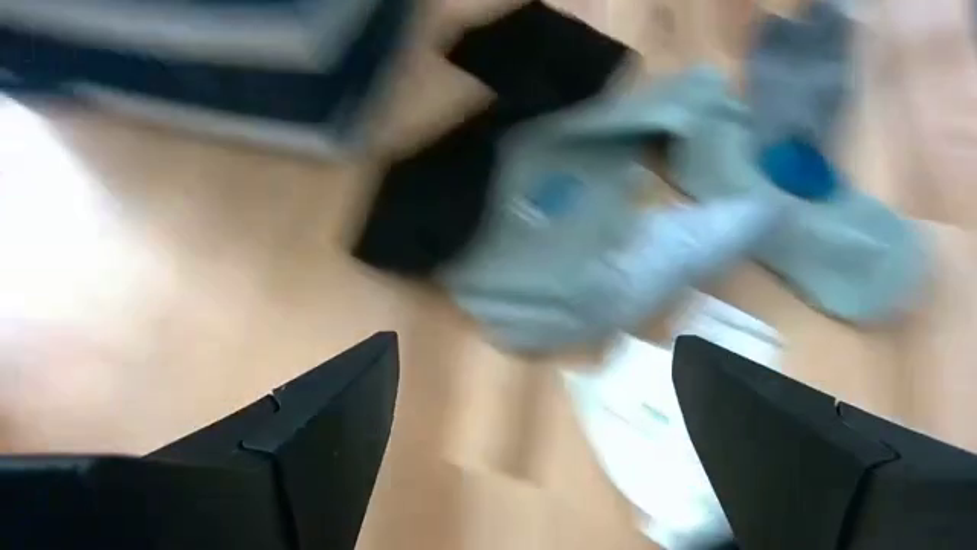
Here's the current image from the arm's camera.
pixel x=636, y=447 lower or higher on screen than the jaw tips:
lower
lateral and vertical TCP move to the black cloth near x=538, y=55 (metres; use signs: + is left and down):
(-0.021, -0.085)
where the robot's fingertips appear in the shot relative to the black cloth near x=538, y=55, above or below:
below
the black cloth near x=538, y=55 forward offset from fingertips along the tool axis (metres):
0.277
